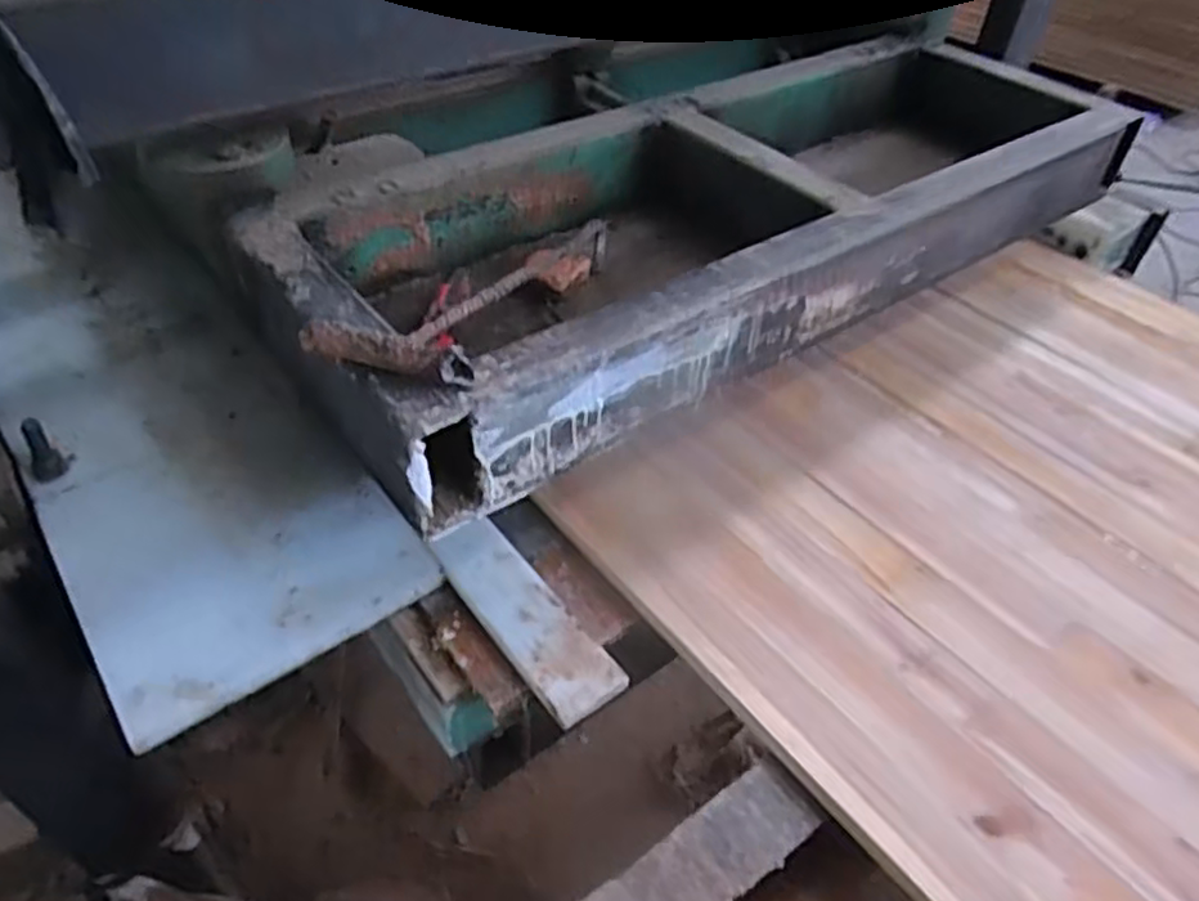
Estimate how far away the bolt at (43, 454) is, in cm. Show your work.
Endpoints: (21, 423), (68, 471)
Physical size ≈ 6.0 cm
Size in the image = √((68 − 21)² + (471 − 423)²) = 67 px
Focal length ≈ 830 px
Depth = focal length × physical size / size in the image = 830 × 6.0 / 67 = 74.3 cm
